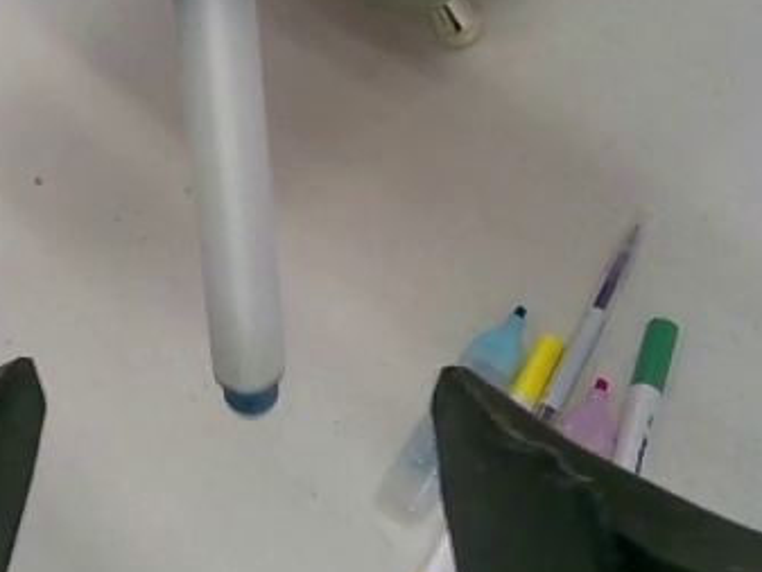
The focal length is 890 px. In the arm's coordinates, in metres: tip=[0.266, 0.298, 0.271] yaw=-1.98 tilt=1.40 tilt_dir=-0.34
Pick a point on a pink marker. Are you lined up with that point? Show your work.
Pink marker: at (598, 423)
Spot straight below the gripper: (249, 400)
Offset right in the picture ≈ 0.059 m
Offset up in the picture ≈ 0.069 m (as if seen from straight overhead; perspective puts the point's pixel below the landing spot)
Picture right, in the arm's axes = (cos(yaw), sin(yaw)) = (cos(-1.98), sin(-1.98)) = (-0.398, -0.917)
Picture up, in the arm's axes = (-sin(yaw), cos(yaw)) = (0.917, -0.398)
Move = offset right × picture right + offset up × picture up = 0.059 × (-0.398, -0.917) + 0.069 × (0.917, -0.398) = (0.040, -0.082) m
Target = tip + move = (0.266, 0.298) + (0.040, -0.082) = (0.306, 0.216) m
Distance to move = √(0.040² + (-0.082)²) = 0.091 m
Lined up (within 0.02 m)? 0.091 ≥ 0.02, so no
